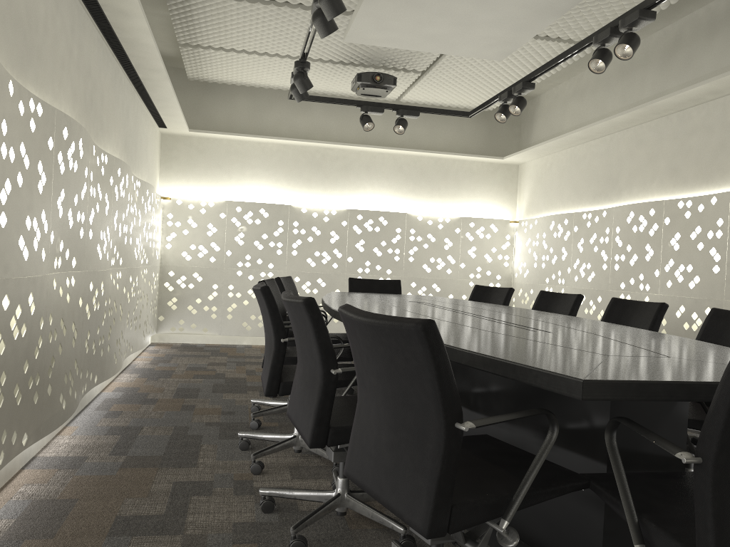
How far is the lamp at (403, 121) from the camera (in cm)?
488.4
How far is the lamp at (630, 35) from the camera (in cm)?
292.6
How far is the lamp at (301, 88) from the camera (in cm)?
407.6
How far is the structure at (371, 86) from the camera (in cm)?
514.9
